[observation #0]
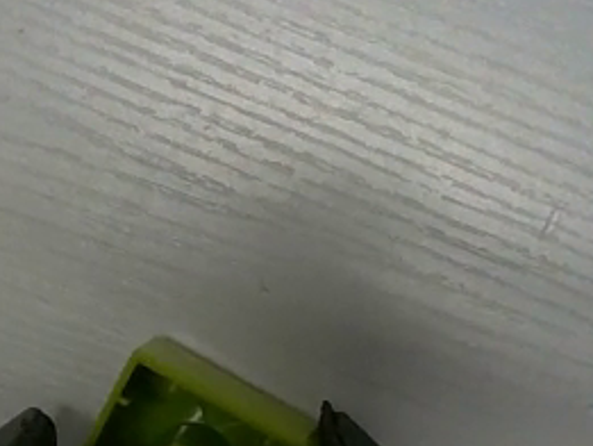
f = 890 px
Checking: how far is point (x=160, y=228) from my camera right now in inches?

5.9 inches

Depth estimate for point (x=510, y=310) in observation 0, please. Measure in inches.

5.9 inches

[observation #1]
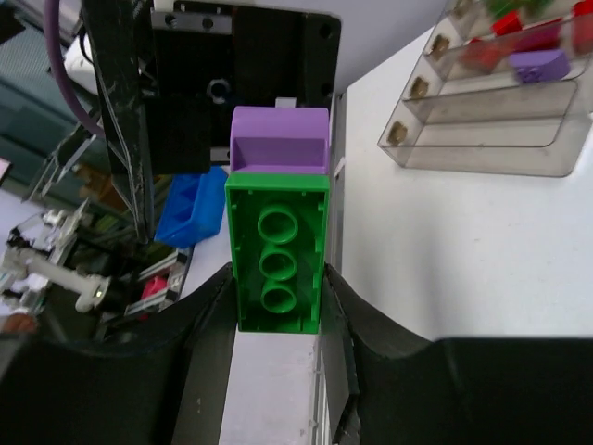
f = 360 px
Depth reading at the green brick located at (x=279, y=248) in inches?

4.9 inches

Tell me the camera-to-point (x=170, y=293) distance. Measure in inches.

37.3 inches

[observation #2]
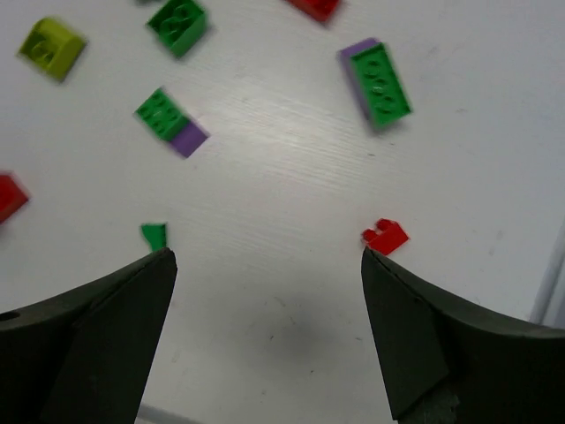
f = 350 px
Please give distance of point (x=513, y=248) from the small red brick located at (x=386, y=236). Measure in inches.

5.2 inches

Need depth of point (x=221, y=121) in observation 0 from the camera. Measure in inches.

5.9 inches

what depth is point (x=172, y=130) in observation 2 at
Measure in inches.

11.5 inches

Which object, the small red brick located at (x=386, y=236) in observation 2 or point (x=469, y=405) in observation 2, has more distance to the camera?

the small red brick located at (x=386, y=236) in observation 2

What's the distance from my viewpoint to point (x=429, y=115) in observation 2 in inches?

12.4 inches

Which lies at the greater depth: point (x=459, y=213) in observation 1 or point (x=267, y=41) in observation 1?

point (x=459, y=213) in observation 1

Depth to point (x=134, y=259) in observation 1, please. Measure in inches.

105.5 inches

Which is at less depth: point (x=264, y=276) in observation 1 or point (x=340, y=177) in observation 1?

point (x=264, y=276) in observation 1

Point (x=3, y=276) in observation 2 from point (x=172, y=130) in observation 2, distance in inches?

9.1 inches

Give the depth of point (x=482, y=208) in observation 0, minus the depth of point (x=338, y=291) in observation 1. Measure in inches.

1.7 inches

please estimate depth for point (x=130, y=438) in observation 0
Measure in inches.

5.1 inches

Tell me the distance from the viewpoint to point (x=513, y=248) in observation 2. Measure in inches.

12.6 inches

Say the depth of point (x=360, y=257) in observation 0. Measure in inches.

5.9 inches

